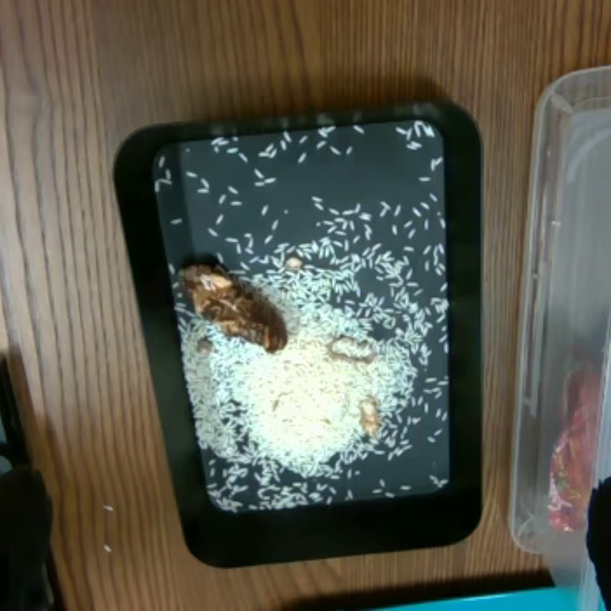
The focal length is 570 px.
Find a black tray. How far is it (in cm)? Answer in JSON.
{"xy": [430, 516], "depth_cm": 39.5}
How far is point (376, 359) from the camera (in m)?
0.357
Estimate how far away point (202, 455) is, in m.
0.375
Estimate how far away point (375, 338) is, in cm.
35.3
